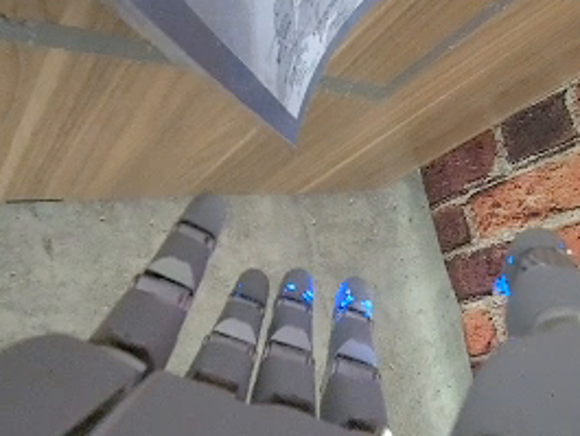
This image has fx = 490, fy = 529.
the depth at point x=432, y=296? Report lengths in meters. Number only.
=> 0.721
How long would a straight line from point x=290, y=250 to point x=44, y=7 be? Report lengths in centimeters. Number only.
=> 41.4
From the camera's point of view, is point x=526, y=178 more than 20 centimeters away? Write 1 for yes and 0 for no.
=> 1
